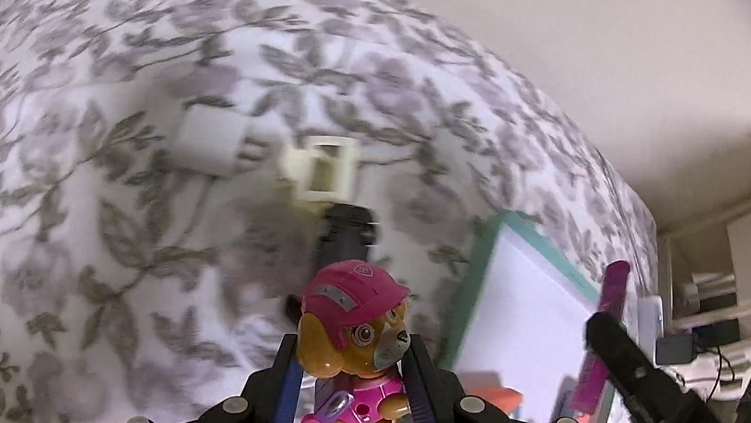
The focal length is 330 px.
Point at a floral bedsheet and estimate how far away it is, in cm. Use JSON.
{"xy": [99, 284], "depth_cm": 16.0}
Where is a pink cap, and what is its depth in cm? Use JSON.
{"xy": [349, 294], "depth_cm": 9.9}
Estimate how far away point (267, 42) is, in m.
0.238
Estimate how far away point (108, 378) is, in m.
0.150
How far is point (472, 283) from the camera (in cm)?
22.2
